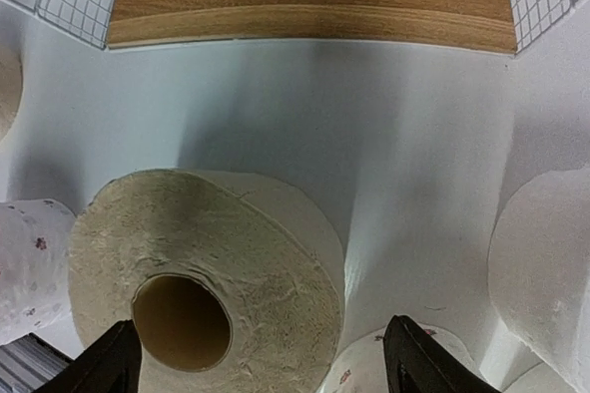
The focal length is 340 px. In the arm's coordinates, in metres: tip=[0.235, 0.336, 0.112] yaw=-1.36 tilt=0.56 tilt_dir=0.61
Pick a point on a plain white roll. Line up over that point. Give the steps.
Plain white roll: pixel (540, 246)
Going straight down, the gripper lands at: (269, 328)
Gap right in the picture ~ 0.122 m
Gap up in the picture ~ 0.014 m
Picture right, in the arm's axes = (cos(yaw), sin(yaw)) = (cos(-1.36), sin(-1.36)) = (0.209, -0.978)
Picture up, in the arm's axes = (-sin(yaw), cos(yaw)) = (0.978, 0.209)
Move = gap right * picture right + gap up * picture up = 0.122 * (0.209, -0.978) + 0.014 * (0.978, 0.209) = (0.039, -0.116) m
Target = tip + move = (0.235, 0.336) + (0.039, -0.116) = (0.274, 0.220) m
Length of the move = sqrt(0.039**2 + (-0.116)**2) = 0.122 m
Lined up before the move (within 0.02 m)? 0.122 >= 0.02, so no
